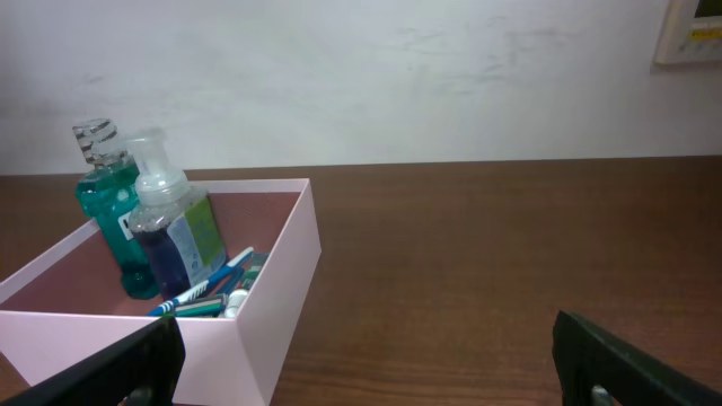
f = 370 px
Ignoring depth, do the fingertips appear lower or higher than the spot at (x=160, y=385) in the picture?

The fingertips are higher in the picture.

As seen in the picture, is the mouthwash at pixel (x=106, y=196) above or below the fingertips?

In the picture, the mouthwash at pixel (x=106, y=196) is above the fingertips.

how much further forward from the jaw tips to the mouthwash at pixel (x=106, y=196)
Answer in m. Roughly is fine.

About 0.22 meters, forward only.

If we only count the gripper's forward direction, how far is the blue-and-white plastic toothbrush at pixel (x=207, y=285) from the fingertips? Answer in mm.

217 millimeters.

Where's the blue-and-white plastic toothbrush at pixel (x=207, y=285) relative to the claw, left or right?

Left!

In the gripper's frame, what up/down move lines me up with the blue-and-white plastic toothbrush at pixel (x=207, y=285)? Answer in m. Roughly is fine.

It's 0.15 meters down in the gripper's frame.

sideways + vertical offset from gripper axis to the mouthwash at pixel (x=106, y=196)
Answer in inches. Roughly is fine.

You'd move 9 inches left and 2 inches down.

